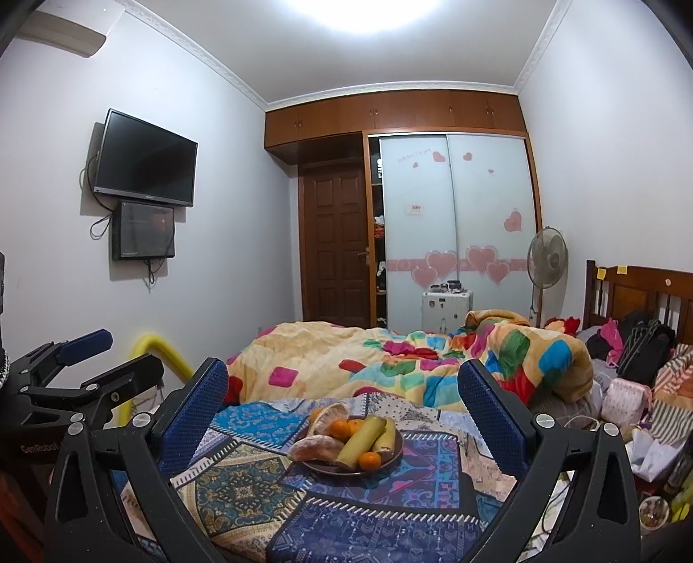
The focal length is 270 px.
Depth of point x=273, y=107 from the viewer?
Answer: Around 235.8 cm.
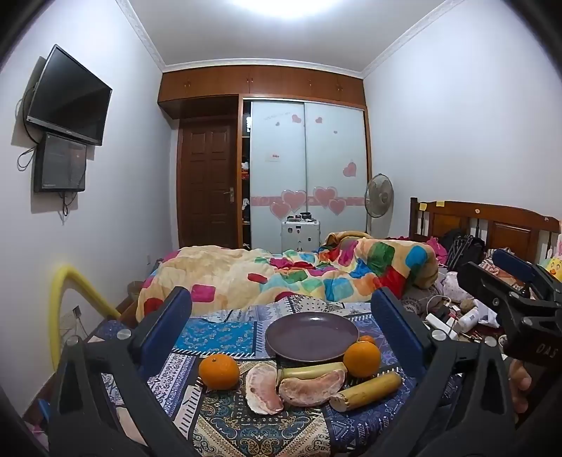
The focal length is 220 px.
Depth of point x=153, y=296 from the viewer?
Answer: Around 69.2 cm.
